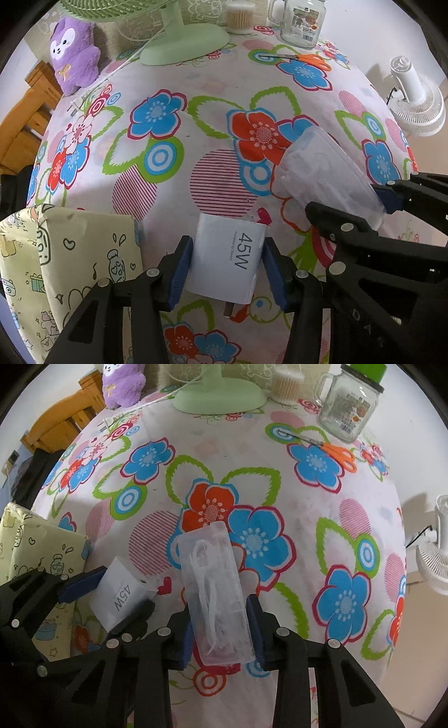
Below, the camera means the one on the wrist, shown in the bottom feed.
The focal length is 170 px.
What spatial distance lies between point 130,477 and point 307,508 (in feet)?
0.697

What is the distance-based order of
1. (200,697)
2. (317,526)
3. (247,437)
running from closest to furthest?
(200,697) → (317,526) → (247,437)

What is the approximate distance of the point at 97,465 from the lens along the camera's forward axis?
19.2 centimetres

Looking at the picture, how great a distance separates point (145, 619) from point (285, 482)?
18.9 centimetres

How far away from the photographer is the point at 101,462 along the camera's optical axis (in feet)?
0.634

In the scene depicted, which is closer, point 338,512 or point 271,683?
point 271,683

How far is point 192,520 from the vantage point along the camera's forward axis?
0.160m

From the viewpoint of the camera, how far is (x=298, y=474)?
0.170 m

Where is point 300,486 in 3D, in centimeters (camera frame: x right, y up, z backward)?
(8.6, 7.7, -16.6)

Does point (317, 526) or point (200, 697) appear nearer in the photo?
point (200, 697)

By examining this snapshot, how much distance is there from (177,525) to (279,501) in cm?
10.4

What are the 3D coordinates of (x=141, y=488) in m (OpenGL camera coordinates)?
(-0.094, 0.078, -0.173)

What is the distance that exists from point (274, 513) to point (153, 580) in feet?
0.432

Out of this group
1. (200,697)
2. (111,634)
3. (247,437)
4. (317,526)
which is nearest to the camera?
(111,634)

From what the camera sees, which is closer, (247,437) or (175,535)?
(175,535)

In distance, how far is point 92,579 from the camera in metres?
0.116

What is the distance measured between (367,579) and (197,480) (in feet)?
0.717

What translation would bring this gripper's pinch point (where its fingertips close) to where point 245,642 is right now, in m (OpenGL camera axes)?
(0.011, -0.011, 0.045)

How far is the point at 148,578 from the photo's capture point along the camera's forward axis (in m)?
0.149

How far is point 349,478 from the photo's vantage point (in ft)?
0.556

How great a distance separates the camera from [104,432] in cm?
22.0

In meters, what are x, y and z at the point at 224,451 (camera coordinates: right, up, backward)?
(0.001, 0.125, -0.181)

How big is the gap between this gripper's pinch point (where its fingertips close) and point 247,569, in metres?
0.036

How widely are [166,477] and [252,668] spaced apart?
8.39 inches

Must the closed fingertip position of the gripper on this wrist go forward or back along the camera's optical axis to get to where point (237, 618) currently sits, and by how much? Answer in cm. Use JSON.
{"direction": "back", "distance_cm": 4.4}

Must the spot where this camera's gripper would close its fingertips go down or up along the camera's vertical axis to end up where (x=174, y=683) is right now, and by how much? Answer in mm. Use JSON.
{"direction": "down", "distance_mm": 82}

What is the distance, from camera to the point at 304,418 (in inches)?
7.96
